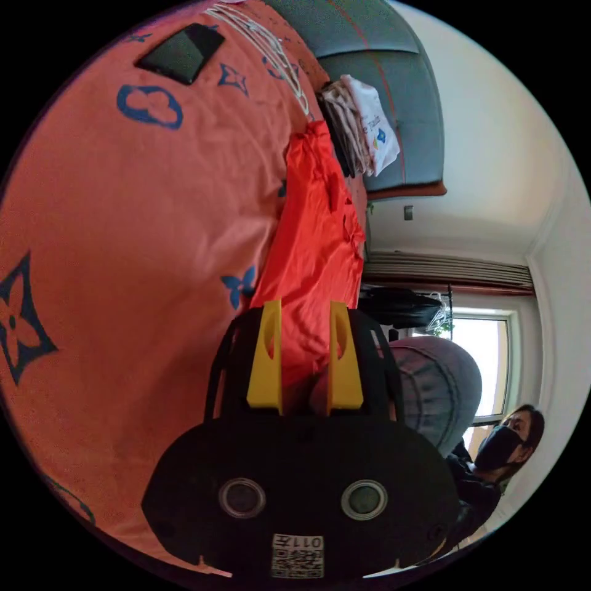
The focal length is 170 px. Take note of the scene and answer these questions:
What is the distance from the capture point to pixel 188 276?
0.373ft

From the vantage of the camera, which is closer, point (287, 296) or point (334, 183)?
point (287, 296)

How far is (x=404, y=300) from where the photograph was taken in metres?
1.116

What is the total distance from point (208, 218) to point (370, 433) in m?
0.166

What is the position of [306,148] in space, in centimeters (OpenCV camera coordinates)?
(1.7, -28.0, 24.5)

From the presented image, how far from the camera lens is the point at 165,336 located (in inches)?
3.92

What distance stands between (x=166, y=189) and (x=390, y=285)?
193.4 centimetres

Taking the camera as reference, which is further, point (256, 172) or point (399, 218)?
point (399, 218)

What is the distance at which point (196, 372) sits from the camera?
12.1 cm

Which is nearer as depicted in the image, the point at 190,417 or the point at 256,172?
the point at 190,417

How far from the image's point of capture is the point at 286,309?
0.778ft

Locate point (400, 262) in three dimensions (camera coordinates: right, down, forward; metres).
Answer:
(1.140, -0.425, 1.692)

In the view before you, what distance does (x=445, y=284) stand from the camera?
1.405 m

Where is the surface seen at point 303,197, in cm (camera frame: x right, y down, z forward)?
(0.9, -13.9, 21.0)

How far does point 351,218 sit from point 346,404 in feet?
1.952

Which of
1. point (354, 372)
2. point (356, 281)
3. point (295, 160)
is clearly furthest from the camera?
point (356, 281)

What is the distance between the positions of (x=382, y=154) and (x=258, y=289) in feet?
2.338

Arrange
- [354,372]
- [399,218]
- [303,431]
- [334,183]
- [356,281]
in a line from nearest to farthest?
[303,431] → [354,372] → [334,183] → [356,281] → [399,218]

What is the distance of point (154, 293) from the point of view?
9.2cm

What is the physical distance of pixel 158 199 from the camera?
0.272ft

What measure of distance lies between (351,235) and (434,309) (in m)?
0.995

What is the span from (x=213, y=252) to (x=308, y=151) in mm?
278

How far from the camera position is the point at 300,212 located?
207 mm
